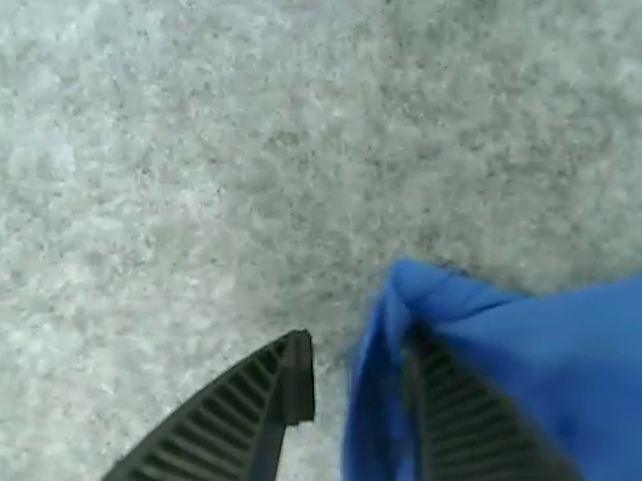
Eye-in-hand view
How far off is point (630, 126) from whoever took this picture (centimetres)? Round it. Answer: Maybe 12 cm.
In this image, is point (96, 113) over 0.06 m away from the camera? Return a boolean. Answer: True
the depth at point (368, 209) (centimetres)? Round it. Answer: Estimated at 13 cm.
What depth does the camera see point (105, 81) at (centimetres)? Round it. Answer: About 14 cm.
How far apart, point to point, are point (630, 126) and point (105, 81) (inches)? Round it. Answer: Around 5 in.
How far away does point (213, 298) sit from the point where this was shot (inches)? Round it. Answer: It's about 5 in away.
